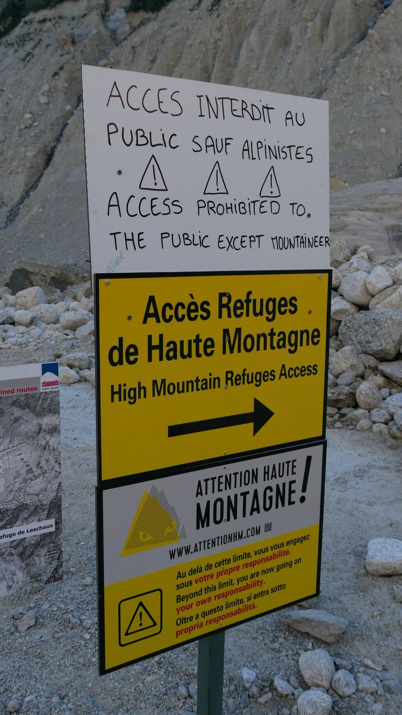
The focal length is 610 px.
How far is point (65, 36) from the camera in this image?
2698cm

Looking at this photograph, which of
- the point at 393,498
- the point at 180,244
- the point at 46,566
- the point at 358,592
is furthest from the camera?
the point at 393,498

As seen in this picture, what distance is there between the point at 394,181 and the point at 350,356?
8087mm

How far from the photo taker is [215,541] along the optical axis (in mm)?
1918

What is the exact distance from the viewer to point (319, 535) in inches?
84.9

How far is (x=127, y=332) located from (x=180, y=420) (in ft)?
1.04

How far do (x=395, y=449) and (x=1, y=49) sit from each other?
3039 cm

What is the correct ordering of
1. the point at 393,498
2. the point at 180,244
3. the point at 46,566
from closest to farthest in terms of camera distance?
the point at 180,244, the point at 46,566, the point at 393,498

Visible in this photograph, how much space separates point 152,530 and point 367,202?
10236mm

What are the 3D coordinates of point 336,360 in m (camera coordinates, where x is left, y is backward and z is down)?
(-1.37, -6.16, 0.03)

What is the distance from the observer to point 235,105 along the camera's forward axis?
1.81m

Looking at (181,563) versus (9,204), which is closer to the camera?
(181,563)

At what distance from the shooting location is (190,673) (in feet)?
8.57

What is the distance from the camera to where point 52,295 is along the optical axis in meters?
12.6

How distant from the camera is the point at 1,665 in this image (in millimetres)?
2620

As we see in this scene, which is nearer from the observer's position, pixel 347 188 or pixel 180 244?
pixel 180 244

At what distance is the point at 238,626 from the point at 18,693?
42.3 inches

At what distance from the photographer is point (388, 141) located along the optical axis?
1982 cm

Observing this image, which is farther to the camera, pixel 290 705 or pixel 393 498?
pixel 393 498

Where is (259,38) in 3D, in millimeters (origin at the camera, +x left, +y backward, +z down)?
(-2283, -23977, -12545)

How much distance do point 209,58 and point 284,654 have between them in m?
25.9

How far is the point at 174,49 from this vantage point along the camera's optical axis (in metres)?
25.2

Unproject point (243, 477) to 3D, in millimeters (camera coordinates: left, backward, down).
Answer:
(-136, -1949, 384)
